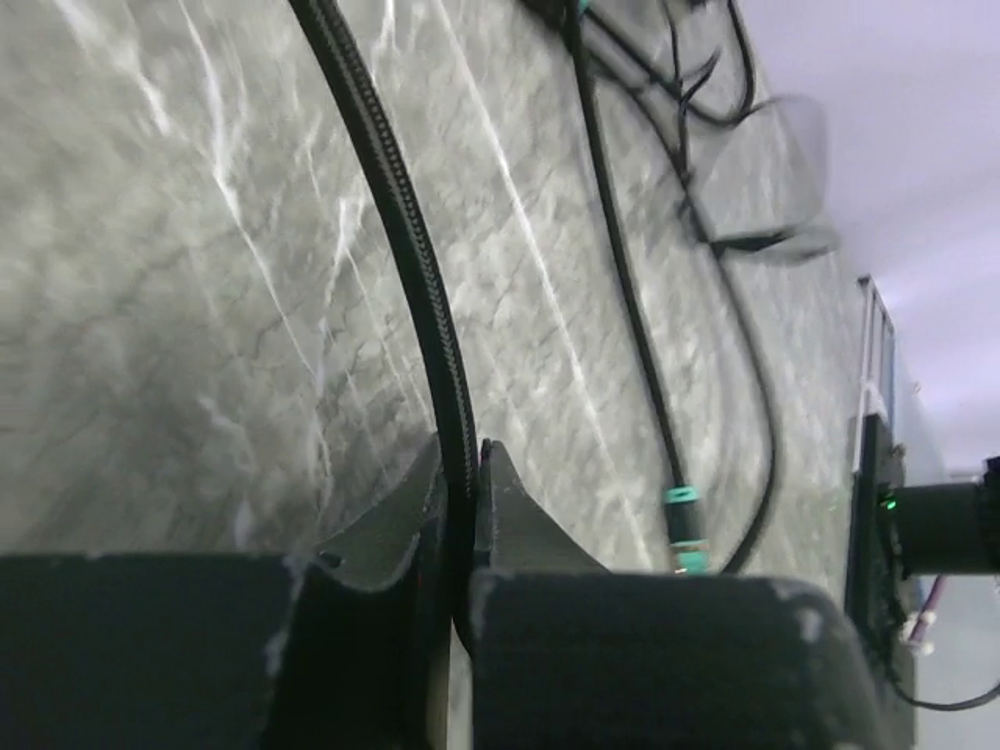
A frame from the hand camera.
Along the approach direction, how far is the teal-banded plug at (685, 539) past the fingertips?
2.4 centimetres

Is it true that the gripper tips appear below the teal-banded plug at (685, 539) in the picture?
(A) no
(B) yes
(A) no

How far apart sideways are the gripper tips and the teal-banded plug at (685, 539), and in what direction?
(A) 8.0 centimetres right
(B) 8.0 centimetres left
(A) 8.0 centimetres right

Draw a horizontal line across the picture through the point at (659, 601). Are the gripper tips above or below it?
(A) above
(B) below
(A) above

